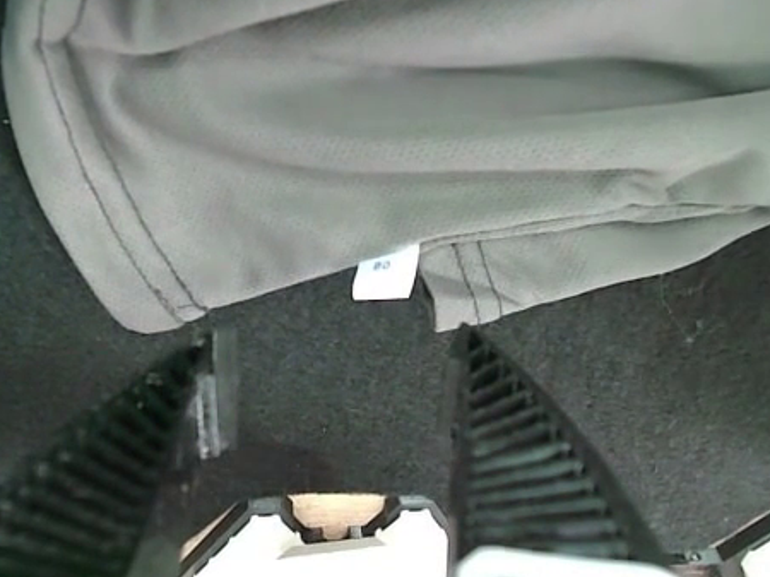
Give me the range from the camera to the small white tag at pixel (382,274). It's about 19.3cm away.
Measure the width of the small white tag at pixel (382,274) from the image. 1.4cm, roughly.
